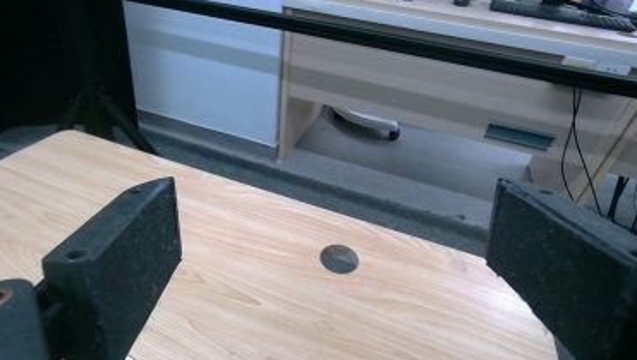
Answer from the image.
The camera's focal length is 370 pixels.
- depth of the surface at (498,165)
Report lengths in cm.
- About 192.0 cm.
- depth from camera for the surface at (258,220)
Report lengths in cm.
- Depth: 52.2 cm.
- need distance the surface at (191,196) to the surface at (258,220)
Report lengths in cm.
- Somewhere around 11.2 cm.
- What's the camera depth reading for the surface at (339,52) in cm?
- The camera is 138.3 cm from the surface at (339,52).
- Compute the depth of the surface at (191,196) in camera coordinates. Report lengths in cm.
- Somewhere near 54.6 cm.
